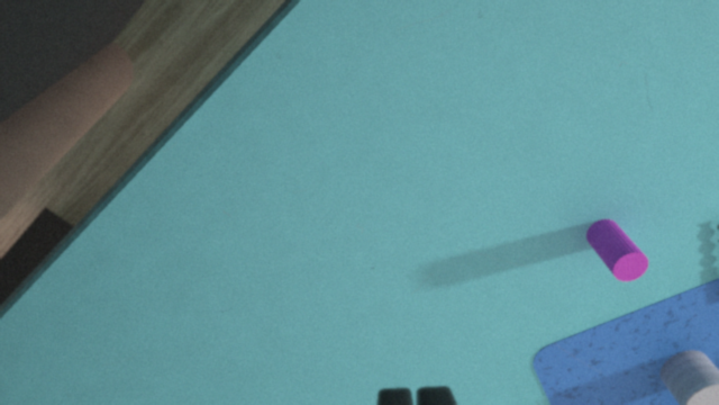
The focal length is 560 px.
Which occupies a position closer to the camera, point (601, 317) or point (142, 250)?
point (142, 250)

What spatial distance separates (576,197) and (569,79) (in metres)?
0.056

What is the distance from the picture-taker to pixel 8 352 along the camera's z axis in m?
0.273

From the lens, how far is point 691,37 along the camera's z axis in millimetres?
219

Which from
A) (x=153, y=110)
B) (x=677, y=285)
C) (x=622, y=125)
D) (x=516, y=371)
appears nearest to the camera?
(x=622, y=125)

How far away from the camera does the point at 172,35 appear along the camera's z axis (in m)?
0.811

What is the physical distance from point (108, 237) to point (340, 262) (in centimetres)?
10.3

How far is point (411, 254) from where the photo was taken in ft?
0.855

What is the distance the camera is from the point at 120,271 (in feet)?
0.835

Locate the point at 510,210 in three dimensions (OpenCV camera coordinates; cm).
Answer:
(6.8, 0.4, 25.3)

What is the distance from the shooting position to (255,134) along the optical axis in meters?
0.227

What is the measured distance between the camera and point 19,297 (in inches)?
10.17

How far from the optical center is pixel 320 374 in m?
0.294

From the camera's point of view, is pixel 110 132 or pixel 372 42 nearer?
pixel 372 42

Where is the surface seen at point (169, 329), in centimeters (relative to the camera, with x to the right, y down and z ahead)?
(-9.3, 6.1, 27.2)

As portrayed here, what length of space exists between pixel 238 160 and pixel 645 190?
0.180 metres

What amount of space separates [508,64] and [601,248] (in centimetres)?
9.3
